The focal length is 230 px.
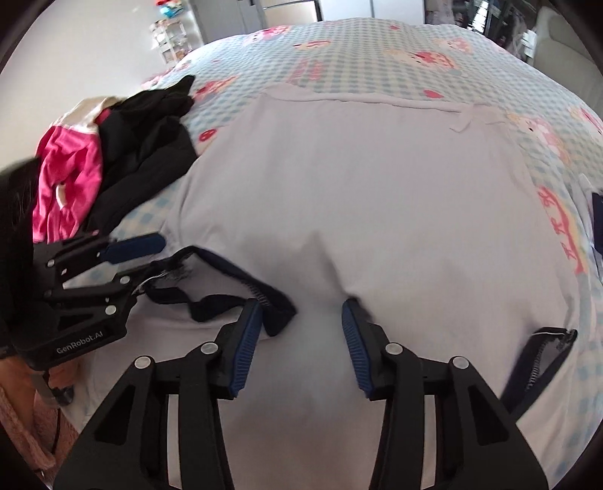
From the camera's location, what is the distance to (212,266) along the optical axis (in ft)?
0.458

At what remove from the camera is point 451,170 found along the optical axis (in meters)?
0.177

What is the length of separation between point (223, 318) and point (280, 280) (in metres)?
0.042

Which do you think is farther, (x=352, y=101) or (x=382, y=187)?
(x=352, y=101)

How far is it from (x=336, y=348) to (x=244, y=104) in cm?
37.6

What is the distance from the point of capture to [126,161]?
0.257 meters

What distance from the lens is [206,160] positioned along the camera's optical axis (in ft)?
0.741

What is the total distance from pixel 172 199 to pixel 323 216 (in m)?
0.163

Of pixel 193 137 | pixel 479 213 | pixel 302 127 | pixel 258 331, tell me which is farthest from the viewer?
pixel 193 137

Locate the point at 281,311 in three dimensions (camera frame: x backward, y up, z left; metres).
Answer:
(-0.122, -0.036, 0.010)

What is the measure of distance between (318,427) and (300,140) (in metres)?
0.251

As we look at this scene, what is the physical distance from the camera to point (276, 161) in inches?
8.58

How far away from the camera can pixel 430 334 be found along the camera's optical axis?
9.6 centimetres

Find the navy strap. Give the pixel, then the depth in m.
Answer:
[241,279], 0.133 m

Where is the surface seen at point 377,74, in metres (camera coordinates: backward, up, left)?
(-0.340, 0.330, -0.150)

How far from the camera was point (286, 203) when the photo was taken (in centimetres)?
18.0

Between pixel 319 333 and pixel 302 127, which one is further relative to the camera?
pixel 302 127

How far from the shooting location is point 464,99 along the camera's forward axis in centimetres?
26.8
